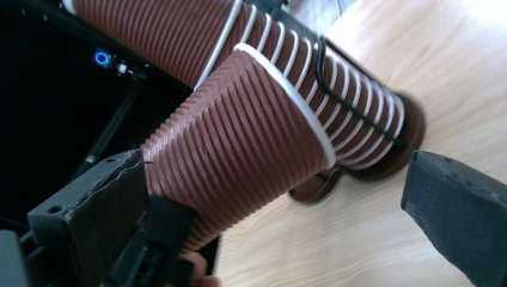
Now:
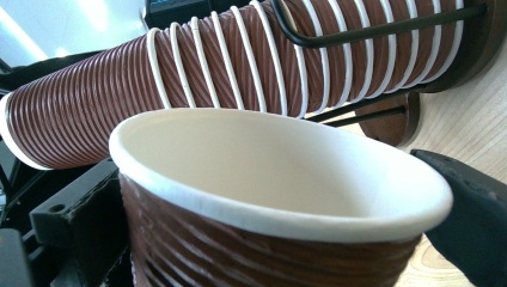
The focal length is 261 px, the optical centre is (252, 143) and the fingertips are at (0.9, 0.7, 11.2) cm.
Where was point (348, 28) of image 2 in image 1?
[345, 98]
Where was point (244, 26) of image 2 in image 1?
[296, 49]
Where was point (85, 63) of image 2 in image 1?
out of view
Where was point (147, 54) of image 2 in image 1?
[229, 12]
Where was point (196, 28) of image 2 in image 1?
[270, 23]
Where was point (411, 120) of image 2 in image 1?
[324, 189]
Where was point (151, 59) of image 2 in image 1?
[230, 17]
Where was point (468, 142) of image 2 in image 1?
[351, 219]
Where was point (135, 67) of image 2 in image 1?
[214, 13]
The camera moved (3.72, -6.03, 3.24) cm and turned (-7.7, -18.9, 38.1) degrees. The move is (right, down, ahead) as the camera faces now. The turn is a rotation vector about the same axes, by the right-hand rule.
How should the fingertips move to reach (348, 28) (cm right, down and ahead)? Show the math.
Match in image 1: (345, 98)
Lens distortion: small
With the camera's turn undone = (345, 98) rotated by (7.7, 18.9, -38.1) degrees = (384, -39)
Disparity in y = -39 - 28 = -67 px
Pixels from centre = -39 - 143 = -182 px
Depth = (focal length × move down - pixels from centre × move ahead) / disparity = (261 × (-6.03) - (-182) × 3.24) / (-67) = (-1573.83 - (-589.68)) / (-67) = -984.15 / (-67) = 14.7 cm
Right of the camera = (x - centre x) × depth / focal length = (348 - 252) × 14.7 / 261 = 5.4 cm
Down from the camera = (y - centre y) × depth / focal length = (28 - 143) × 14.7 / 261 = -6.5 cm
From the fingertips = (right, down, depth) - fingertips = (5.4, -6.5, 14.7) - (0.9, 0.7, 11.2) = (4.5, -7.2, 3.5) cm
Between the fingers? no
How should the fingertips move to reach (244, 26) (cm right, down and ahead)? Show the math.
Match in image 1: (296, 49)
Lens distortion: small
With the camera's turn undone = (296, 49) rotated by (7.7, 18.9, -38.1) degrees = (299, -38)
Disparity in y = -38 - 26 = -64 px
Pixels from centre = -38 - 143 = -181 px
Depth = (focal length × move down - pixels from centre × move ahead) / disparity = (261 × (-6.03) - (-181) × 3.24) / (-64) = (-1573.83 - (-586.44)) / (-64) = -987.39 / (-64) = 15.4 cm
Right of the camera = (x - centre x) × depth / focal length = (244 - 252) × 15.4 / 261 = -0.5 cm
Down from the camera = (y - centre y) × depth / focal length = (26 - 143) × 15.4 / 261 = -6.9 cm
From the fingertips = (right, down, depth) - fingertips = (-0.5, -6.9, 15.4) - (0.9, 0.7, 11.2) = (-1.4, -7.6, 4.2) cm
Between the fingers? no
